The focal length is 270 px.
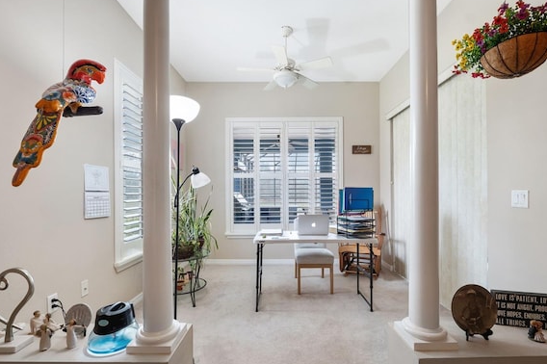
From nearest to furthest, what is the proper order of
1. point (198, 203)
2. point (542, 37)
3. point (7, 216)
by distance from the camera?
point (542, 37) → point (7, 216) → point (198, 203)

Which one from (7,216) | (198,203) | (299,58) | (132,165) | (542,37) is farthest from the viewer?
(198,203)

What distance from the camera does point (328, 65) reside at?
9.92ft

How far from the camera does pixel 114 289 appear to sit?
8.31ft

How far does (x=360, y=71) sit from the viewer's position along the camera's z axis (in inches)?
161

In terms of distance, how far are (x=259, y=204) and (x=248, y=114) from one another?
149 cm

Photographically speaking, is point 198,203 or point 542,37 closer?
point 542,37

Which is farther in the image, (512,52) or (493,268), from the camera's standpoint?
(493,268)

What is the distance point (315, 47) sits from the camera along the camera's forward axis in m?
3.40

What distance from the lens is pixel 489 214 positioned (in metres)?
2.06

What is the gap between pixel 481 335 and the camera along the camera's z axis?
4.71 ft

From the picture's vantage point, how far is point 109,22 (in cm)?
256

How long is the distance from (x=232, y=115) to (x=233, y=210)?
1553 millimetres

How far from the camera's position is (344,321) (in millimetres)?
2446

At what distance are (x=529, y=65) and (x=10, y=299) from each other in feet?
10.3

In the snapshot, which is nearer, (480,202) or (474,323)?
(474,323)

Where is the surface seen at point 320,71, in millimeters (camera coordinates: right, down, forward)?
(696, -1624, 4041)

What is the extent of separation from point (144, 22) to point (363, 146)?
12.0 feet

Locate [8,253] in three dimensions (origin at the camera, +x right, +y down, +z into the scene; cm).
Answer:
(-153, 42, 160)

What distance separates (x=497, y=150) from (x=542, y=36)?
892mm

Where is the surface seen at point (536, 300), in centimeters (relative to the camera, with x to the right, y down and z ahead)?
(152, 69, 150)

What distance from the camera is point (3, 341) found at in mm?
1433

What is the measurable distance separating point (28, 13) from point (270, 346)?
280 cm
